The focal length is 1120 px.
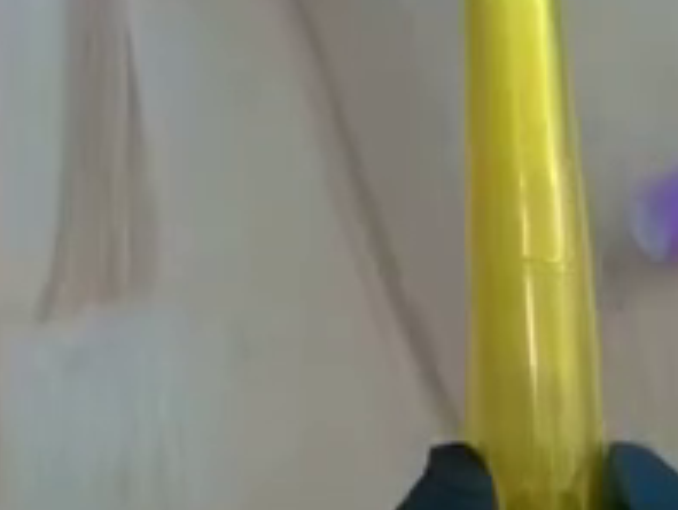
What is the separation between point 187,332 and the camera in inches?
11.13

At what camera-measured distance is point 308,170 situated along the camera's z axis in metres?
0.318

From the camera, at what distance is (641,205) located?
28.5 cm

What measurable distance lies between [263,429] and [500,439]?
0.164 metres

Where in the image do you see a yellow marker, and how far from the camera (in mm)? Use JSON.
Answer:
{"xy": [528, 222], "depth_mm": 114}

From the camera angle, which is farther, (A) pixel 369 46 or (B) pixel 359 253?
(A) pixel 369 46

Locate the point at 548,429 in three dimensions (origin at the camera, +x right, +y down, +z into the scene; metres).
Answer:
(0.020, 0.016, 0.103)

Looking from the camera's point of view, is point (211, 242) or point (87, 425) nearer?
point (87, 425)

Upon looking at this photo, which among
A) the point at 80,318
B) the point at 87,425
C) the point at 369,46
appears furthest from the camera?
the point at 369,46

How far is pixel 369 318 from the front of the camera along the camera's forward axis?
0.282 metres

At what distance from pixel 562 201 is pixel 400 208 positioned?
0.191 metres

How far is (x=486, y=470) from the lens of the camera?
0.098 meters

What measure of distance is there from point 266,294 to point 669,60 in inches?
5.79

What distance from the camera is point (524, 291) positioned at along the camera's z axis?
111 millimetres

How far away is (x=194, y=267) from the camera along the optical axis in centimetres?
29.7

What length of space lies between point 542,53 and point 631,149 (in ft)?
0.668

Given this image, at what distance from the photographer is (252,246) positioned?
300 millimetres

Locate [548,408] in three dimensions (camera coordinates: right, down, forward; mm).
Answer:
(20, 14, 104)
